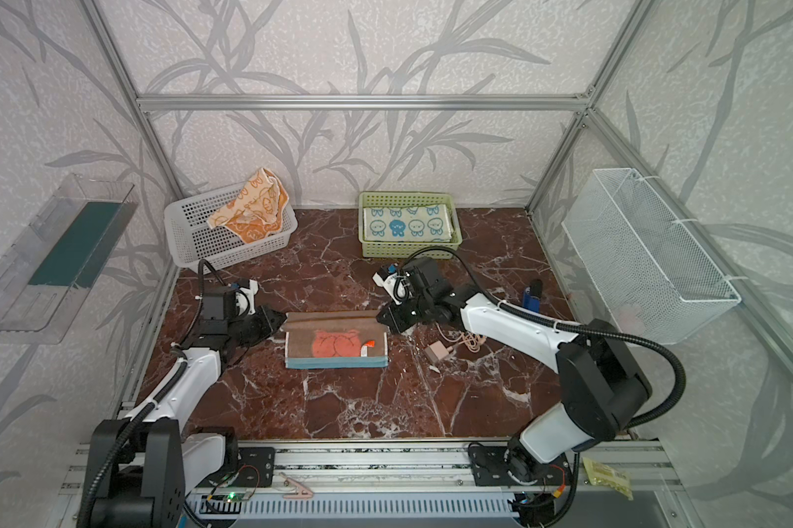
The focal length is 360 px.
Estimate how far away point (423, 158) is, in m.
1.153
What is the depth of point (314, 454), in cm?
78.7
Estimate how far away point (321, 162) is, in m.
1.152
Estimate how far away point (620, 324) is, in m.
0.751
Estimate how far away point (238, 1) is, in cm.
80.9
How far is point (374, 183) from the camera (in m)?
1.228
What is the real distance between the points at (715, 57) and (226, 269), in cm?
119.4
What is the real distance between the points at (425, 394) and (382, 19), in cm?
88.0
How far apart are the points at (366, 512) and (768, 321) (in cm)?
75.2
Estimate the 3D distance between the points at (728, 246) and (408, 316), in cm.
58.4
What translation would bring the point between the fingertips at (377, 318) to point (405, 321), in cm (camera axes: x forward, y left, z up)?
-9.5, -5.0, 1.4
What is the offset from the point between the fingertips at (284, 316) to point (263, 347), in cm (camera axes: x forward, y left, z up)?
5.1, 6.2, -9.2
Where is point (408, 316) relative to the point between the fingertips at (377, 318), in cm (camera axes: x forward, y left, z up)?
-10.9, -5.5, 2.8
